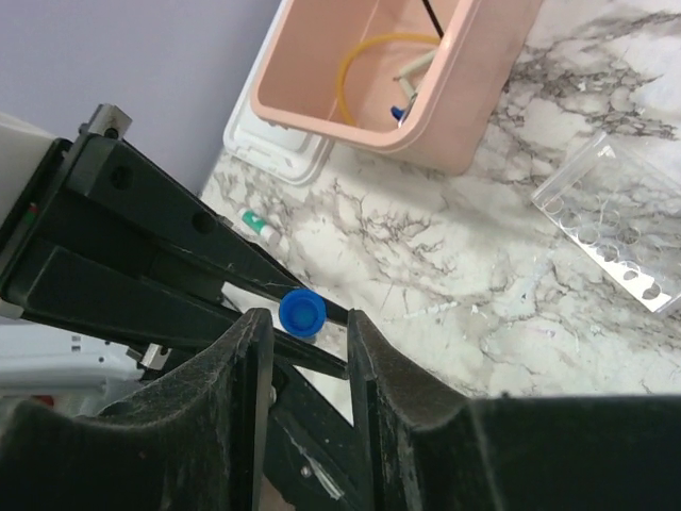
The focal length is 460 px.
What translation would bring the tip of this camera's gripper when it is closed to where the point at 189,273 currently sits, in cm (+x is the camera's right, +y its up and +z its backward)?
(-4.8, 1.3, -2.9)

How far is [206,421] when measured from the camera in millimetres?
70

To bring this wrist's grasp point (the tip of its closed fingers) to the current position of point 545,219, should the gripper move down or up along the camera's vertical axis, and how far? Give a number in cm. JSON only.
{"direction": "up", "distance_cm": 5.1}

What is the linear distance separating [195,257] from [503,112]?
15.35 inches

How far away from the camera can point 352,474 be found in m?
0.48

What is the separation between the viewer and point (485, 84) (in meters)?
0.42

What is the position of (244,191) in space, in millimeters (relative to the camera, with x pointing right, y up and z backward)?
(-143, 95, -681)

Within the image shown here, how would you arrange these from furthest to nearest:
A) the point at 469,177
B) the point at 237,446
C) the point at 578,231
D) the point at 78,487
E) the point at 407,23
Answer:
the point at 407,23
the point at 469,177
the point at 578,231
the point at 237,446
the point at 78,487

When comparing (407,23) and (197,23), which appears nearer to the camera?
(407,23)

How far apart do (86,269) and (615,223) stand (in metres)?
0.39

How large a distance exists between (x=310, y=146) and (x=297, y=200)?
0.236 ft

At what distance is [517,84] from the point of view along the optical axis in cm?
45.8

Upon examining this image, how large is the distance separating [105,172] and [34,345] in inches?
15.10

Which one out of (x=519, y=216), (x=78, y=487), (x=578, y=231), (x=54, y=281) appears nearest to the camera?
(x=78, y=487)

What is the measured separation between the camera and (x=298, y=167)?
60.0 cm

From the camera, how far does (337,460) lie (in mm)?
492

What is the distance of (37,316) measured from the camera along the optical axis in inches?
5.58

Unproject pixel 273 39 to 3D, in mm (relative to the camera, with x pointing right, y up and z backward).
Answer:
(-68, 220, -469)

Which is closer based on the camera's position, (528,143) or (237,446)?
(237,446)

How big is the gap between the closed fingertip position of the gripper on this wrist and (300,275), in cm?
43.2

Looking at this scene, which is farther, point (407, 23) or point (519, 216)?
point (407, 23)

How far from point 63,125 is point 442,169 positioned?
0.50m

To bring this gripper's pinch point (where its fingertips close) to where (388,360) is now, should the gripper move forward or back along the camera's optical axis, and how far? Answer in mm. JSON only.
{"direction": "back", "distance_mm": 52}

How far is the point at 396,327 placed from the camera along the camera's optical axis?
48.5cm

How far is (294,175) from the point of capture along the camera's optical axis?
60.4 centimetres

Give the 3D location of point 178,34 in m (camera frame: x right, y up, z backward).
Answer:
(-0.233, 0.316, -0.651)

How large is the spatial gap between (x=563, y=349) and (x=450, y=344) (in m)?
0.10
